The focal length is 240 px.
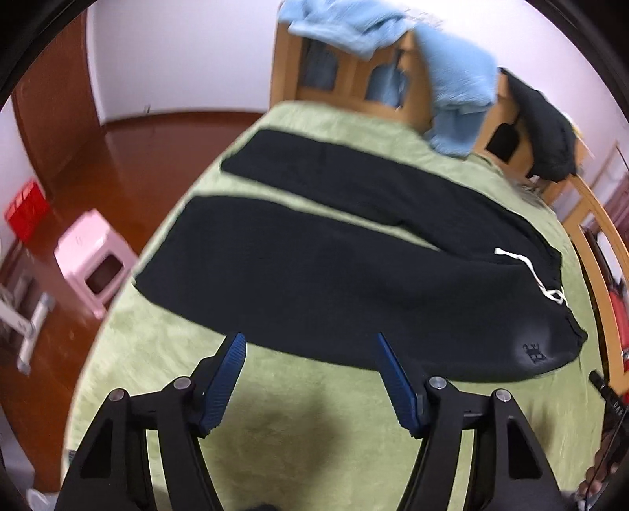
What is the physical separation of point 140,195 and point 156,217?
0.242 metres

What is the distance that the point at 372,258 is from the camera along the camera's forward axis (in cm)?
35.6

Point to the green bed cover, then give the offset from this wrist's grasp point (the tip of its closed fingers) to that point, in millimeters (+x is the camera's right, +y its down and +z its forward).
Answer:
(306, 417), offset (-6, 130, 107)

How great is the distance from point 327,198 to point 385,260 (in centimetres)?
16.2

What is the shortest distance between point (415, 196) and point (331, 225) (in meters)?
0.227

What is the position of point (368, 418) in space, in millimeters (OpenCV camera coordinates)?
(67, 173, 241)

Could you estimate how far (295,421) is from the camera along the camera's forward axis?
0.233m

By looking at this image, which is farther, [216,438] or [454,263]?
[454,263]

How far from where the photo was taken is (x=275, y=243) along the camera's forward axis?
1.162 feet

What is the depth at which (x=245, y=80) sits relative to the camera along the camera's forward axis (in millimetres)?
1204

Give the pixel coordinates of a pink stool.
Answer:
[93,255]

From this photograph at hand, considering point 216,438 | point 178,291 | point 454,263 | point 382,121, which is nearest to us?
point 216,438

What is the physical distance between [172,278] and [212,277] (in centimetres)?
6.0

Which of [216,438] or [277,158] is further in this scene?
[277,158]

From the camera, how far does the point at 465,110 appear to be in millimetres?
505

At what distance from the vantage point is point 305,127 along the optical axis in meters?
0.591

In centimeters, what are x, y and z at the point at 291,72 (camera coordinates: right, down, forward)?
(-7.0, -67.9, 61.4)

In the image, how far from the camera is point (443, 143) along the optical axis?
62.8cm

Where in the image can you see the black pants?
(315,250)

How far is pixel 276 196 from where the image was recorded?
415 millimetres
